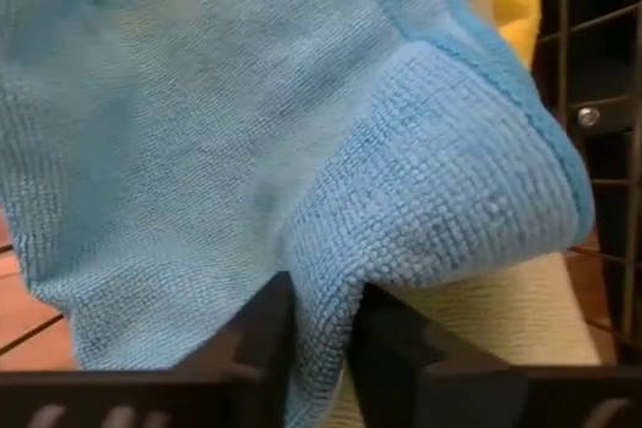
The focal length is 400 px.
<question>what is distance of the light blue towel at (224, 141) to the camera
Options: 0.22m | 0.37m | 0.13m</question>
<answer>0.13m</answer>
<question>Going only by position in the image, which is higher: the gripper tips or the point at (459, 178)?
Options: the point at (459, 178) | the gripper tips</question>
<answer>the point at (459, 178)</answer>
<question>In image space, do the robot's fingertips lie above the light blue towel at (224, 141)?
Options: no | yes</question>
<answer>no</answer>
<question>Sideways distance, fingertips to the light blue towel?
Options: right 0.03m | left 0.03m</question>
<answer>left 0.03m</answer>
